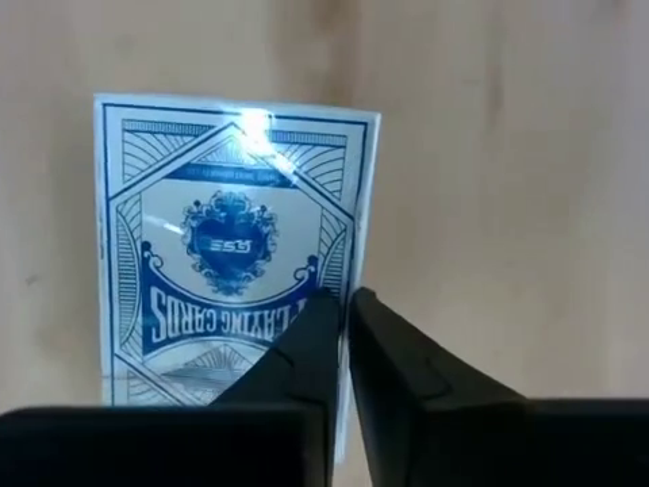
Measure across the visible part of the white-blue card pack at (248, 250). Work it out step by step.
Physical size ≈ 6.1 cm
Opposite edges: (100, 250), (363, 250)
Apparent size = 363 - 100 = 263 px
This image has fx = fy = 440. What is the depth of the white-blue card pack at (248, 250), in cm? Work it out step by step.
Distance = focal length · physical size / apparent size = 440 · 6.1 / 263 = 10.2 cm
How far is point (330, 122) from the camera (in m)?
0.095
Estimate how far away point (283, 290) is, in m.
0.103
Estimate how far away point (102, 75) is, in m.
0.102
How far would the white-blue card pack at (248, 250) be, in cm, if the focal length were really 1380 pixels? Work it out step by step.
Distance = focal length · physical size / apparent size = 1380 · 6.1 / 263 = 32.0 cm
